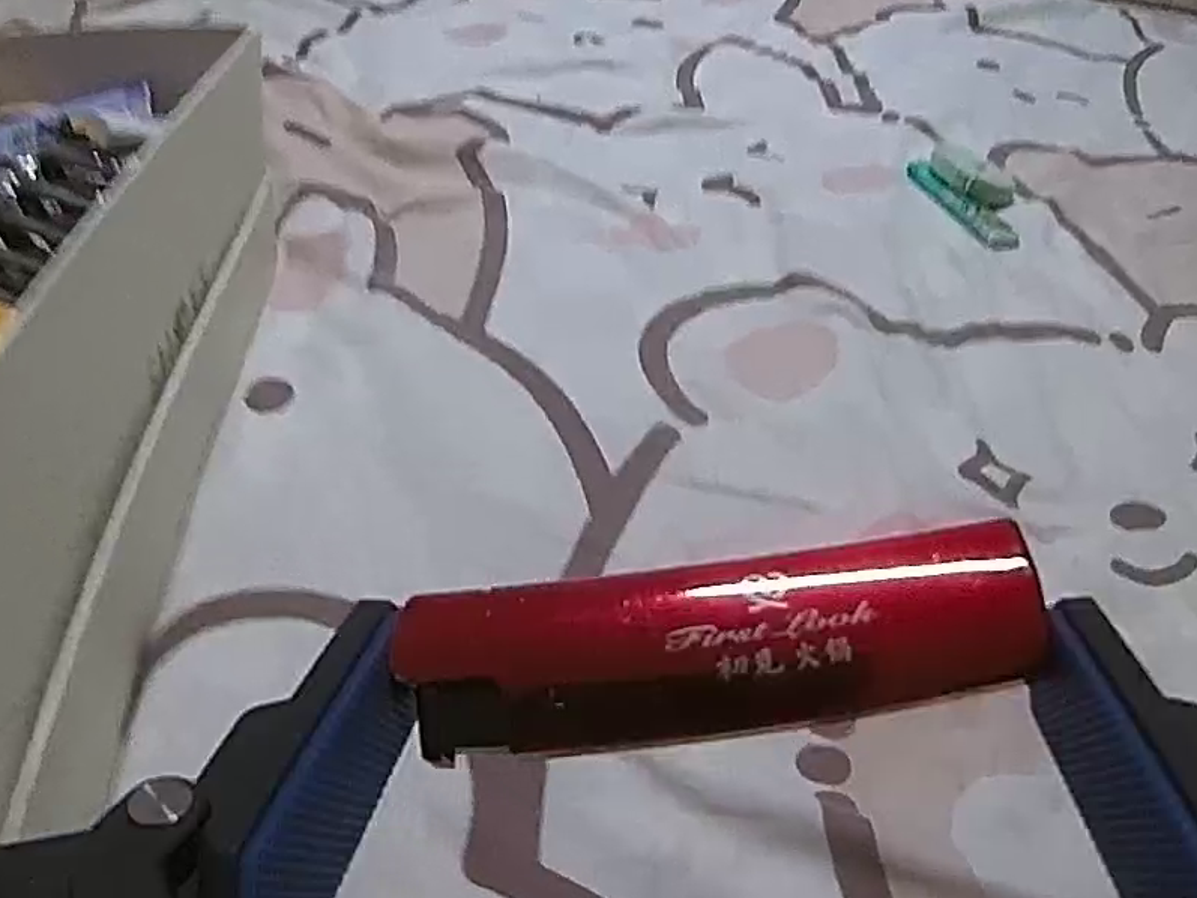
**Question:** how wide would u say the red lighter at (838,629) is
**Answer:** 2.0 cm

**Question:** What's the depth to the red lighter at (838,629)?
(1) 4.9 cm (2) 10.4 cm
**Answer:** (2) 10.4 cm

